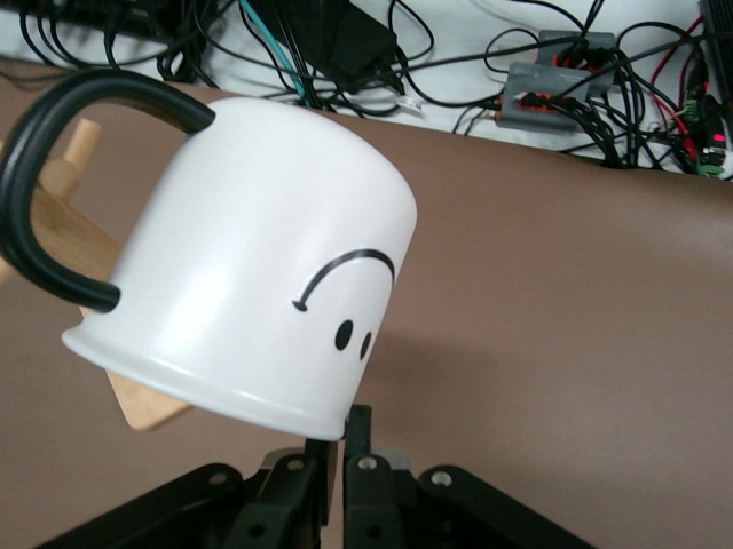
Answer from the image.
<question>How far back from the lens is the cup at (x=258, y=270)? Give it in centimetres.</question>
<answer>about 10.6 centimeters</answer>
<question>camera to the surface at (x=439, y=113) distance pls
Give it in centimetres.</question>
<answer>about 53.2 centimeters</answer>
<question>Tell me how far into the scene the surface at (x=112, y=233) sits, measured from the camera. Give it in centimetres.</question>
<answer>about 45.4 centimeters</answer>
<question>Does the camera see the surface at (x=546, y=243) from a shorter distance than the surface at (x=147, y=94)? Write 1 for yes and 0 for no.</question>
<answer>0</answer>
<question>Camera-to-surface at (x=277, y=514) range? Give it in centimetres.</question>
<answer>about 9.1 centimeters</answer>
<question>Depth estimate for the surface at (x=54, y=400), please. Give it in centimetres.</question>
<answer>about 40.5 centimeters</answer>
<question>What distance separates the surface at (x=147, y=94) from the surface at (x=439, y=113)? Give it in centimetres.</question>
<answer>about 47.5 centimeters</answer>
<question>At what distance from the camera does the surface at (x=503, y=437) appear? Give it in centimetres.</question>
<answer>about 41.7 centimeters</answer>
